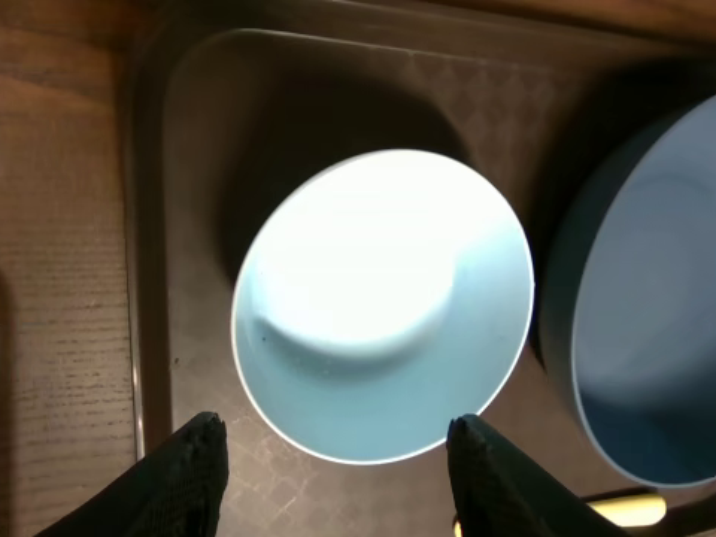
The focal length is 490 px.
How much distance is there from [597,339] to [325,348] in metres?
0.164

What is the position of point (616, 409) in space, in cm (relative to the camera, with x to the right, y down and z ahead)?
(15.4, 8.4, 29.4)

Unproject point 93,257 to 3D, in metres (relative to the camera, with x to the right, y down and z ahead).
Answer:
(-0.103, -0.004, 0.183)

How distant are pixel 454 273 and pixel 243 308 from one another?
100mm

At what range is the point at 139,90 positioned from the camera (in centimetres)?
17.5

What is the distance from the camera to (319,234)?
0.207 m

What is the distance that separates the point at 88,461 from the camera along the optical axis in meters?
0.201

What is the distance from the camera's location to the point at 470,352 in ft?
0.705

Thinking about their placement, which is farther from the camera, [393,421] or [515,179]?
[515,179]

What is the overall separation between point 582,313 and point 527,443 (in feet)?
0.264

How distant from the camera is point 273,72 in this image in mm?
190

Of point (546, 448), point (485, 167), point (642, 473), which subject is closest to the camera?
point (485, 167)

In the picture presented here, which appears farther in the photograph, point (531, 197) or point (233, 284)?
point (531, 197)

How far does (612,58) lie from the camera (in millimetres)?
241

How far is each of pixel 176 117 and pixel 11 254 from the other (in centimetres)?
8.0

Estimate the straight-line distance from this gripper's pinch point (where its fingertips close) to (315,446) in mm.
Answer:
89

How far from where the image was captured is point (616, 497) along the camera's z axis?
31.9cm

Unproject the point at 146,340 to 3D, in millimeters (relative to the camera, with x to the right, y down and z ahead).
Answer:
(-88, 30, 197)

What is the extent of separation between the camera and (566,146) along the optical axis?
0.246 meters

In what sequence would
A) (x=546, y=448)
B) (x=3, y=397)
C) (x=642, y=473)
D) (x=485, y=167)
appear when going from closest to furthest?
(x=3, y=397)
(x=485, y=167)
(x=642, y=473)
(x=546, y=448)

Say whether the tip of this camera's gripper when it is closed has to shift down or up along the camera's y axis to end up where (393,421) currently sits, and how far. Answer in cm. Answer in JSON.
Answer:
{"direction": "down", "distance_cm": 3.0}

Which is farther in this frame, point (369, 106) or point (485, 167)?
point (485, 167)

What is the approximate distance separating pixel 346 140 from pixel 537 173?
0.101 metres

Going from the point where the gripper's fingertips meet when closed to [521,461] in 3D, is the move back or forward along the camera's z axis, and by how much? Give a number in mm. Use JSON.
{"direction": "back", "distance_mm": 22}

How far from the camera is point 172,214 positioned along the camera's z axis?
0.188 metres

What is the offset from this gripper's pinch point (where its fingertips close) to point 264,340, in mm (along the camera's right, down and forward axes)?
(-34, -4, 105)

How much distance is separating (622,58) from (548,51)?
4.5 cm
